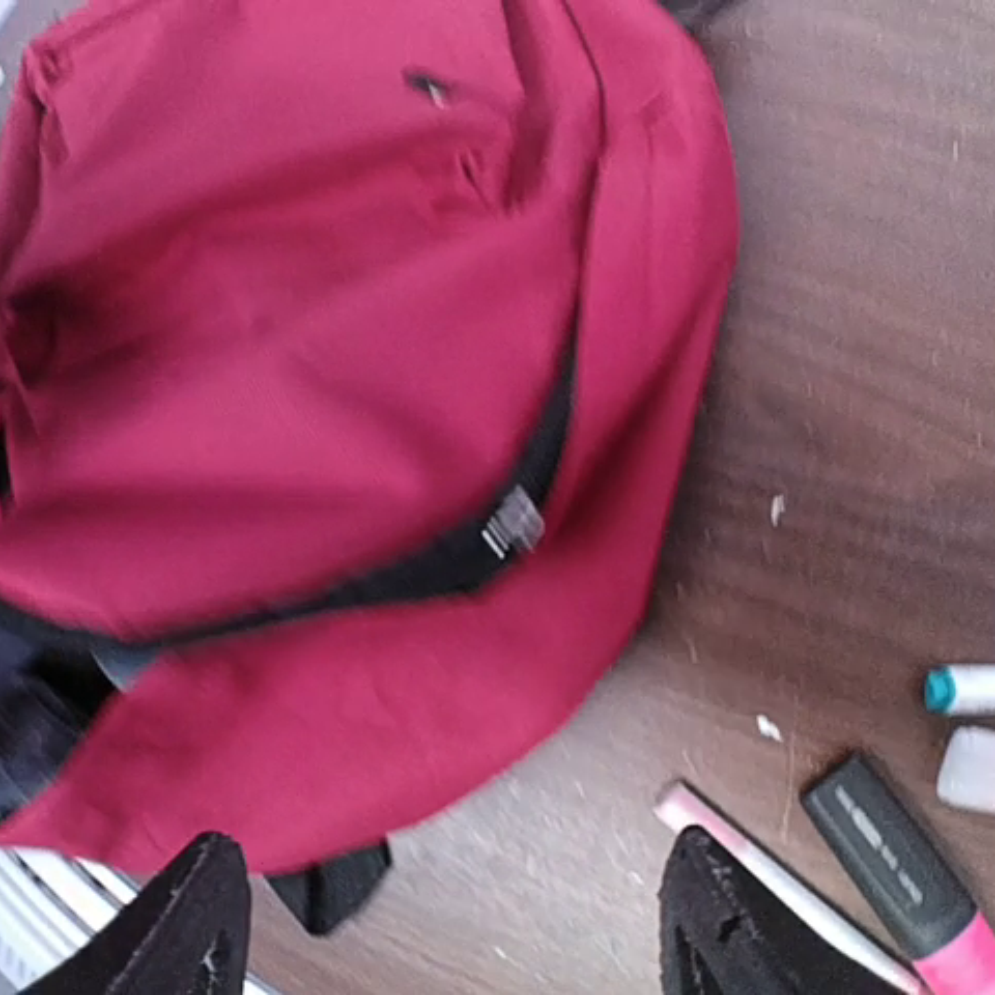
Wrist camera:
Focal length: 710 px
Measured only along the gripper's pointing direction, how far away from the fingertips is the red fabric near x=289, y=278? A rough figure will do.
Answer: 0.17 metres
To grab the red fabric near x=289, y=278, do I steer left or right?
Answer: left
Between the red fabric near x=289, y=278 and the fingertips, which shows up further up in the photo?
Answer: the red fabric near x=289, y=278
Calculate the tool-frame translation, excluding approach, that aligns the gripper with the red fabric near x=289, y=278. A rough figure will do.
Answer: left by 0.05 metres / up by 0.06 metres
